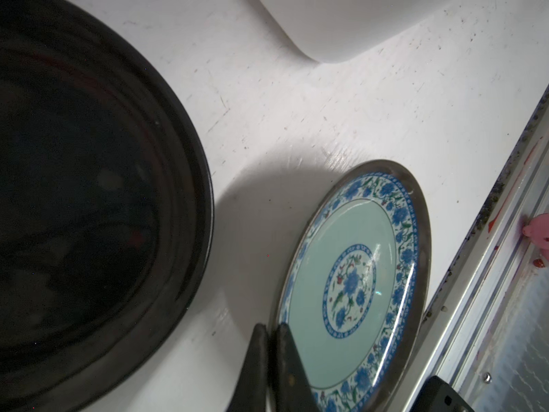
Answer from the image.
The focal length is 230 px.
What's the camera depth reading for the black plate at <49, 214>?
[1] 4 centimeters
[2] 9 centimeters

2

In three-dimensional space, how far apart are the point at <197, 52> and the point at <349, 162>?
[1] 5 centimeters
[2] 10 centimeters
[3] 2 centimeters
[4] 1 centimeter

2

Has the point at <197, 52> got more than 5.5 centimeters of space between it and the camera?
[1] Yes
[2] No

1

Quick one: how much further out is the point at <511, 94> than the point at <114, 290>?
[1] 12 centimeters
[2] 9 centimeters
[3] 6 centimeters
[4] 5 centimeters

1

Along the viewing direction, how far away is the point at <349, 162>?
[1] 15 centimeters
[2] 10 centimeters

1

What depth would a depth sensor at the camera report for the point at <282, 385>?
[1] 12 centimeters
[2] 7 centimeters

2

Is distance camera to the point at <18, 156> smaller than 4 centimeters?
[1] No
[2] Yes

1

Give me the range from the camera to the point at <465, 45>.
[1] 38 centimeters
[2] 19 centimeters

2

